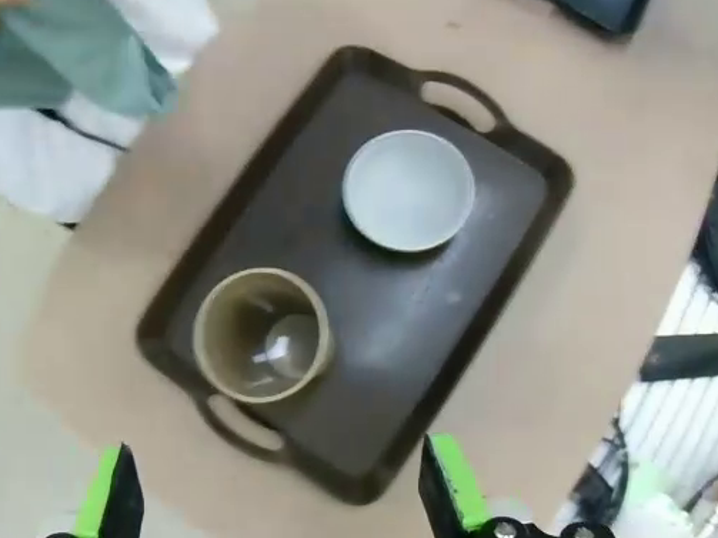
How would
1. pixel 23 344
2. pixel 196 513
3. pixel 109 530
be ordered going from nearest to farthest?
pixel 109 530 → pixel 196 513 → pixel 23 344

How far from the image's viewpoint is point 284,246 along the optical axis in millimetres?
509

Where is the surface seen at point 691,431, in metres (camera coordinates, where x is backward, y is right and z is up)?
(-0.585, 0.462, -0.211)

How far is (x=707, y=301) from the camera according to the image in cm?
62.0

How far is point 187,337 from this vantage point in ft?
1.622

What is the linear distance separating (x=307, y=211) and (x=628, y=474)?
50.2 cm

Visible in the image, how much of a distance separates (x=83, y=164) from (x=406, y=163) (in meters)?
0.359

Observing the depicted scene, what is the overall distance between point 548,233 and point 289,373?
0.283 m

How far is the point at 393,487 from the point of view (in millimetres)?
461

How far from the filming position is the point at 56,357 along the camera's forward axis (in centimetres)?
50.1

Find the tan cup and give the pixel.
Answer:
(263, 333)

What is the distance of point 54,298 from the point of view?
0.515m

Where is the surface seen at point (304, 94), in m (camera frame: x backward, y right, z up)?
(-0.521, -0.054, 0.183)

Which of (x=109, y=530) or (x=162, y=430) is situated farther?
(x=162, y=430)

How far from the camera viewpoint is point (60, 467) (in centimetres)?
126.0

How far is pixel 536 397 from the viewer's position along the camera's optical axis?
0.473m

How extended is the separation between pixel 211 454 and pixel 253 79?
1.343 feet

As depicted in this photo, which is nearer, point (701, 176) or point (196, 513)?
point (196, 513)
